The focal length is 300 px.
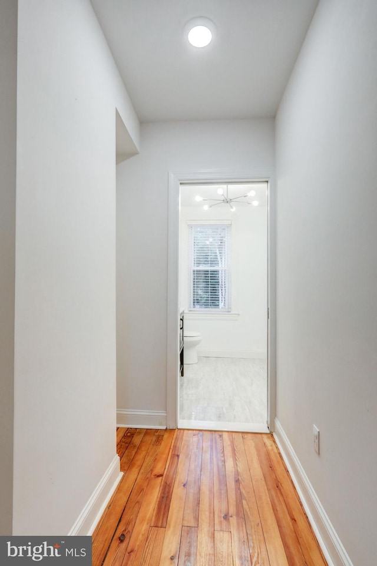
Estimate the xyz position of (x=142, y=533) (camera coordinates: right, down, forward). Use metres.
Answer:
(-0.22, 1.20, 1.43)

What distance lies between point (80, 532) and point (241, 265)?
4179 millimetres

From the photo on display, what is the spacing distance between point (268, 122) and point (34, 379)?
2.63 m

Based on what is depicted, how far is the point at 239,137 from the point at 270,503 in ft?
8.75

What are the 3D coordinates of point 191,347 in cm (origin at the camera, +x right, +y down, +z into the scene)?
(4, 97, 449)

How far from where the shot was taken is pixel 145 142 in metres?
2.65

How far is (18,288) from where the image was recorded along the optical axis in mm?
927

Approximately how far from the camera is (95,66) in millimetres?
1599

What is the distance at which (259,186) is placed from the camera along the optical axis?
4172 millimetres

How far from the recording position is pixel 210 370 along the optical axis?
4.27 meters

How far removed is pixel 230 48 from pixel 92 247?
149 cm

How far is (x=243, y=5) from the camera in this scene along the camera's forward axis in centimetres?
153

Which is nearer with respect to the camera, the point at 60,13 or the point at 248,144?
the point at 60,13

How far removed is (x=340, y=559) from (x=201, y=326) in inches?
155

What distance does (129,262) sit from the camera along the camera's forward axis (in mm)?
2619

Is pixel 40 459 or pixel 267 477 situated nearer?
pixel 40 459

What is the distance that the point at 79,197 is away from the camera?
1.39 meters

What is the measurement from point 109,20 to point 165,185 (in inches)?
46.0

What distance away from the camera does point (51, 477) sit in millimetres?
1107

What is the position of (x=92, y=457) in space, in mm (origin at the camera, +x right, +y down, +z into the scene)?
(-486, 888, 1508)

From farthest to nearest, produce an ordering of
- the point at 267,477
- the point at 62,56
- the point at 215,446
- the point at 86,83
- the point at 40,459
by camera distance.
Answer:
1. the point at 215,446
2. the point at 267,477
3. the point at 86,83
4. the point at 62,56
5. the point at 40,459

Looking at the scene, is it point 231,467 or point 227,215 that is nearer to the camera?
point 231,467

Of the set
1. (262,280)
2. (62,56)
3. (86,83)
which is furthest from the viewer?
(262,280)
